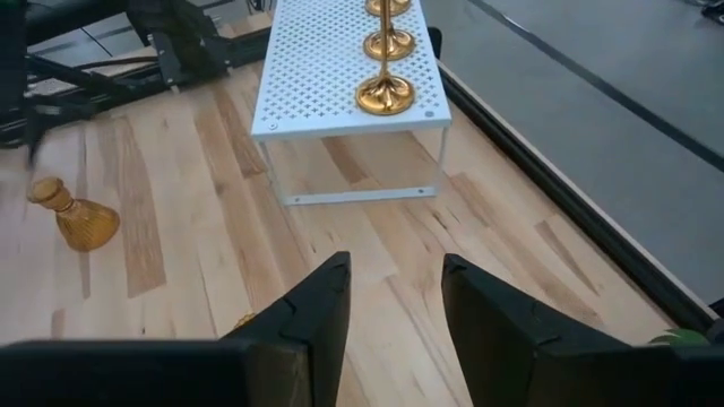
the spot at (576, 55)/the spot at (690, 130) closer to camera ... the spot at (690, 130)
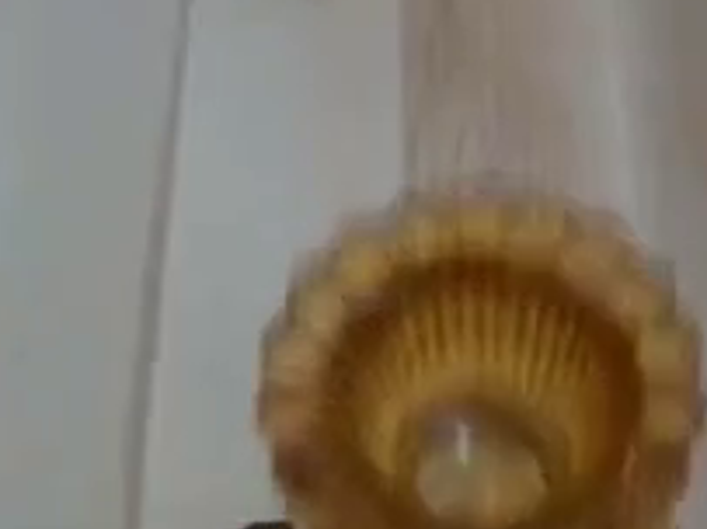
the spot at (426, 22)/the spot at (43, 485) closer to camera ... the spot at (43, 485)
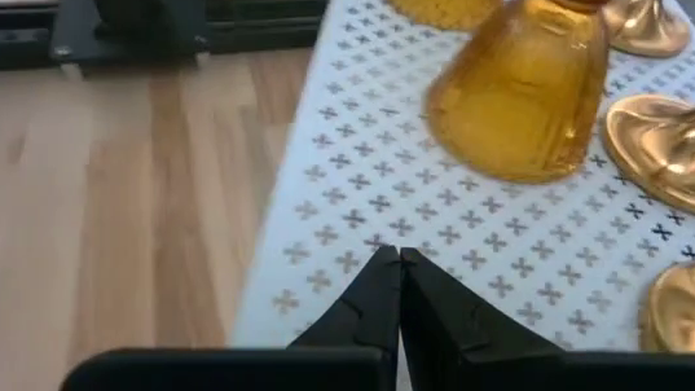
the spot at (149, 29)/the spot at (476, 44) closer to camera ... the spot at (476, 44)
